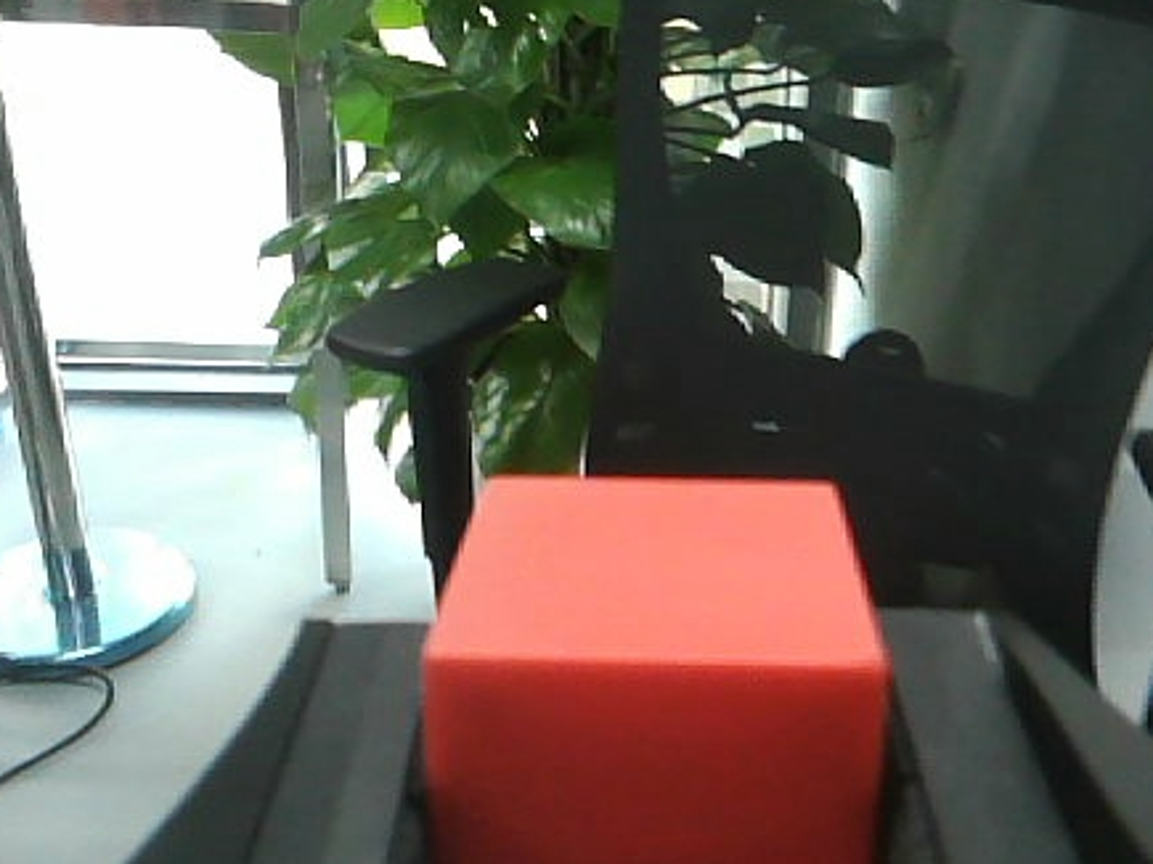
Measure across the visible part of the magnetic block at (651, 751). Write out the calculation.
Physical span ≈ 3.0 cm
Edges: (425, 751), (886, 751)
Span in pixels = 886 - 425 = 461 px
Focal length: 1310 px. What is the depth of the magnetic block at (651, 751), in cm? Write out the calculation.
Depth = focal length · physical span / span in pixels = 1310 · 3.0 / 461 = 8.5 cm
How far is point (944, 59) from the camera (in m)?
1.012
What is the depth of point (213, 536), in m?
1.922
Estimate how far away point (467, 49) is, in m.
1.263
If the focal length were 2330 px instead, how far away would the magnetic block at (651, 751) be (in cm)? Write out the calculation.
Depth = focal length · physical span / span in pixels = 2330 · 3.0 / 461 = 15.2 cm
